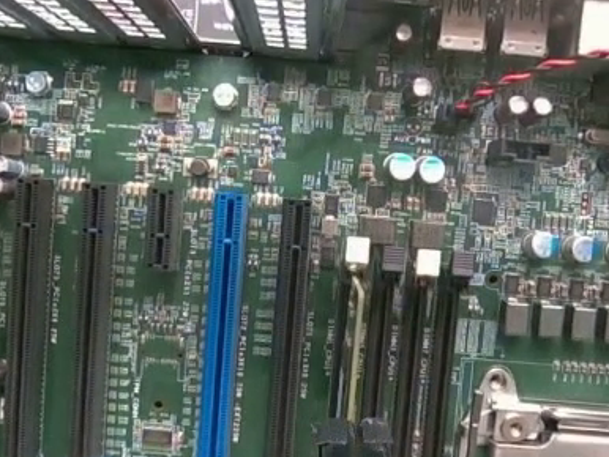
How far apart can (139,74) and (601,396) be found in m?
0.180

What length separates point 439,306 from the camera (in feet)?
0.641

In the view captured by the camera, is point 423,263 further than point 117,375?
No

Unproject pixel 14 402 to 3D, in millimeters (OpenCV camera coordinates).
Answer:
(-90, 54, 192)

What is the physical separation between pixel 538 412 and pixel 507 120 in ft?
0.301

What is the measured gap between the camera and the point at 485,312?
0.197 metres

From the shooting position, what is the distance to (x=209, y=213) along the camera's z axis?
0.197 metres

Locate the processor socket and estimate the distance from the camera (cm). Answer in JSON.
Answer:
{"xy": [576, 437], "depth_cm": 19.4}

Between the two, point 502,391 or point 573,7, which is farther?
point 502,391

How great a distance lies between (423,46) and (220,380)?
0.121 metres

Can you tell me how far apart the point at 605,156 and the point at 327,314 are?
0.329 ft

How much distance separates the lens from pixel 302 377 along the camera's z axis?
199mm

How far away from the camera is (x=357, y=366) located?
0.197 metres

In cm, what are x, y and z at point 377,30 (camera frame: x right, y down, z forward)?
(2.3, -6.2, 19.3)

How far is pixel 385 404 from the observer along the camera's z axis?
197 millimetres

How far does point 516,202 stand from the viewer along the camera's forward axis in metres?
0.196

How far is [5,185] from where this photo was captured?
188mm
